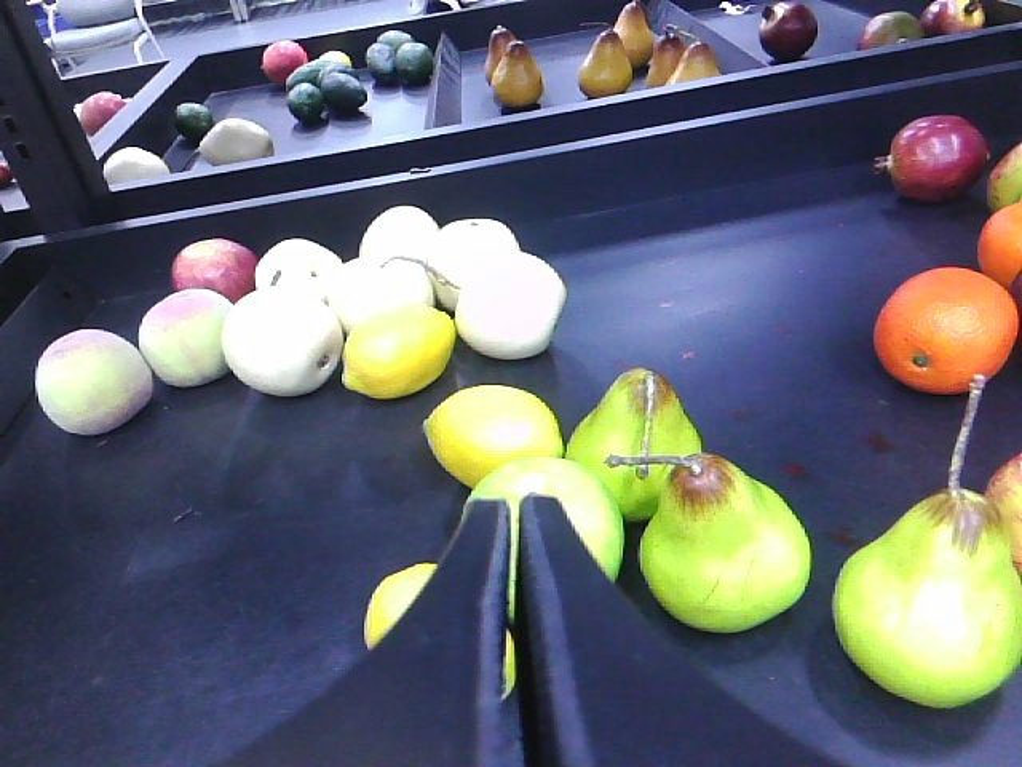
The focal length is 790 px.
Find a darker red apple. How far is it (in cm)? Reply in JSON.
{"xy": [938, 155], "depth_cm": 68.7}
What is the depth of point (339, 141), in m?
1.150
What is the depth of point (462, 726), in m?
0.062
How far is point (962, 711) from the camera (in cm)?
33.5
